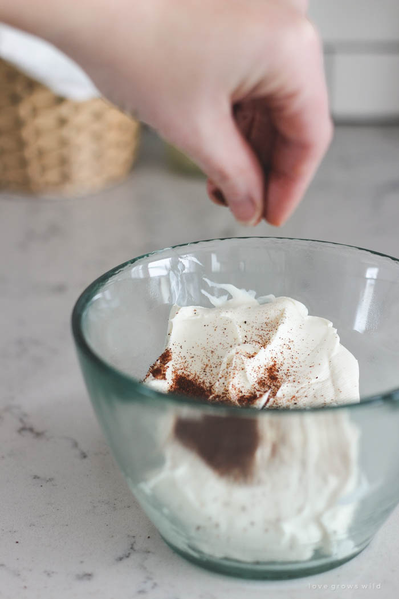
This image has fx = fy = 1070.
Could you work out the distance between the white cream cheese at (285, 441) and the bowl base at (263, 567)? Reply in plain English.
Around 7.4 cm.
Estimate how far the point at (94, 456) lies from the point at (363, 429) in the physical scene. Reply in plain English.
Roughly 18.4 cm.
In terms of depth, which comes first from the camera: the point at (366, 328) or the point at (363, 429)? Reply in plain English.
The point at (363, 429).
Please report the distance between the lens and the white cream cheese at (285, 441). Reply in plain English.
Somewhere near 39.6 cm.
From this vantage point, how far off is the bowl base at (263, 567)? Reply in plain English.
Somewhere near 44.1 cm.
